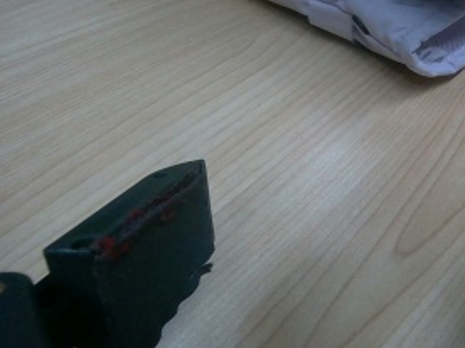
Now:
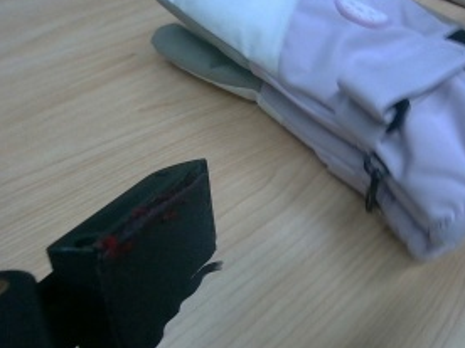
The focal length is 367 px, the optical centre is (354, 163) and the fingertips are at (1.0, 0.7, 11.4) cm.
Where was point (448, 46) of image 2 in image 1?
out of view
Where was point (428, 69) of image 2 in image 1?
out of view
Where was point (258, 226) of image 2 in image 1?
[239, 80]
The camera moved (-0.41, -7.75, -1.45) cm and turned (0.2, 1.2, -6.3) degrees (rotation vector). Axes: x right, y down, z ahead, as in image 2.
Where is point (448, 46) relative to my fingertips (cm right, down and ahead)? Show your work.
Match in image 1: out of view, so can't triangulate
Estimated depth ≈ 17.6 cm
Right of the camera = (x - centre x) · depth / focal length = (448 - 354) · 17.6 / 367 = 4.5 cm
Down from the camera = (y - centre y) · depth / focal length = (46 - 163) · 17.6 / 367 = -5.6 cm
Offset = (right, down, depth) - fingertips = (4.5, -5.6, 17.6) - (1.0, 0.7, 11.4) = (3.5, -6.3, 6.2) cm
Between the fingers? no
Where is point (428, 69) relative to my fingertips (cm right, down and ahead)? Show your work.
Match in image 1: out of view, so can't triangulate
Estimated depth ≈ 16.3 cm
Right of the camera = (x - centre x) · depth / focal length = (428 - 354) · 16.3 / 367 = 3.3 cm
Down from the camera = (y - centre y) · depth / focal length = (69 - 163) · 16.3 / 367 = -4.2 cm
Offset = (right, down, depth) - fingertips = (3.3, -4.2, 16.3) - (1.0, 0.7, 11.4) = (2.3, -4.9, 4.9) cm
Between the fingers? no
